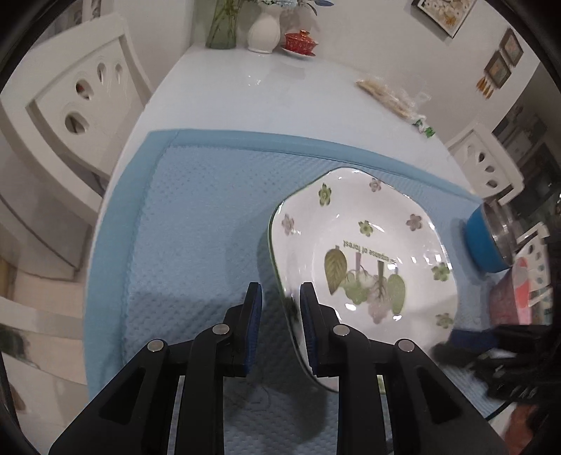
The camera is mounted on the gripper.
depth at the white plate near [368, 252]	18 centimeters.
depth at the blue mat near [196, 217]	16 centimeters.
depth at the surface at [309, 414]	11 centimeters.
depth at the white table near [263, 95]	31 centimeters.
